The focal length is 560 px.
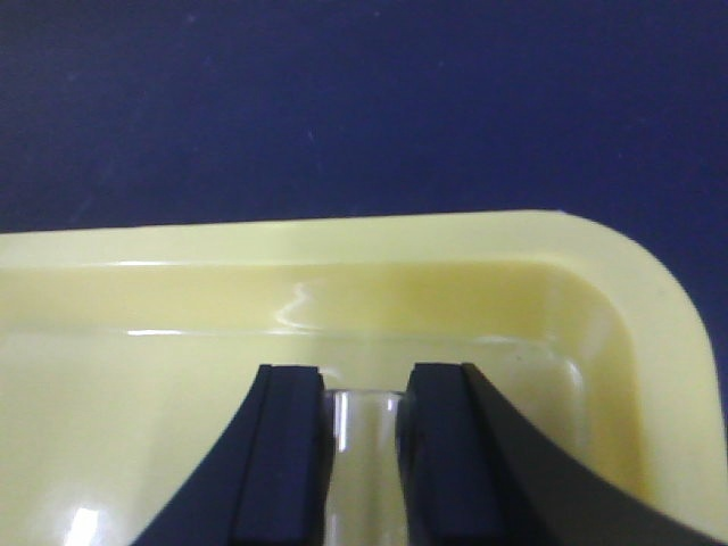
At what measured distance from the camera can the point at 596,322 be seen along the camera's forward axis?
12.7cm

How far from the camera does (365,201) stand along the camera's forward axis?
7.43 inches

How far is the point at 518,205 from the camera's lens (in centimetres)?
16.9

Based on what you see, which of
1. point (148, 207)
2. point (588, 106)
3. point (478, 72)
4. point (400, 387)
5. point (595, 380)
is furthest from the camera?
point (148, 207)

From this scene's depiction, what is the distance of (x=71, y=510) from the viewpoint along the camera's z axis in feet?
0.560

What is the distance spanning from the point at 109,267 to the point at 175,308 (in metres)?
0.023

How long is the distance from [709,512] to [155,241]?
0.143 metres

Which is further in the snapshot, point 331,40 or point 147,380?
point 331,40

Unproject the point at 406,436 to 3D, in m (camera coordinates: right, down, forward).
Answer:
(0.008, 0.033, 0.102)

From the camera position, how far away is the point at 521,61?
0.634 feet

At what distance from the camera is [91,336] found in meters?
0.200

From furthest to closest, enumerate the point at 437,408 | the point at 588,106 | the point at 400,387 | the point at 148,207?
1. the point at 148,207
2. the point at 588,106
3. the point at 400,387
4. the point at 437,408

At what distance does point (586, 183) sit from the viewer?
0.165 meters

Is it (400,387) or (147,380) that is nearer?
(400,387)

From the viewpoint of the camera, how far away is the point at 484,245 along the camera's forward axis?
13.1 centimetres

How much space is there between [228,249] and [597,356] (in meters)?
0.095

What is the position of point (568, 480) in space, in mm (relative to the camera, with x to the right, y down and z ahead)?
(26, 29, 73)

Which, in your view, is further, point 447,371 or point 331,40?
point 331,40

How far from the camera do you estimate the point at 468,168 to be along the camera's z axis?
0.181 metres

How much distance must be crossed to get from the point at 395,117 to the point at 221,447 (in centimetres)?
14.4

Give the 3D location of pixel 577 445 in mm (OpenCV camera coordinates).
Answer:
(50, 45, 134)

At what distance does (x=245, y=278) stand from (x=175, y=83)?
0.141 metres

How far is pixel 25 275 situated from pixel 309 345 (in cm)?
9.2
